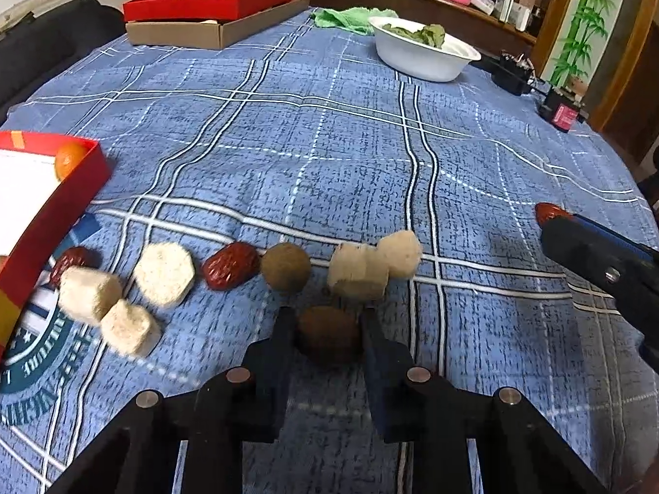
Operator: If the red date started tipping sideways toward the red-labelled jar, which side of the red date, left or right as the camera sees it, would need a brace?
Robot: right
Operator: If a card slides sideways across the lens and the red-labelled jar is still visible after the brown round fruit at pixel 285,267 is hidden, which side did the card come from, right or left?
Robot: left
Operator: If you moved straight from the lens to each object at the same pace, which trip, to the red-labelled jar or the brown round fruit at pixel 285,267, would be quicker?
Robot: the brown round fruit
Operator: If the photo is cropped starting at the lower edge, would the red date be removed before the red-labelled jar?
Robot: yes
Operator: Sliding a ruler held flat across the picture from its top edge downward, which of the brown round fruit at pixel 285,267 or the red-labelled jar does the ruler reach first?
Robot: the red-labelled jar
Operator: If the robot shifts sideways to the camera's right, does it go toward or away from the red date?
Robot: away from
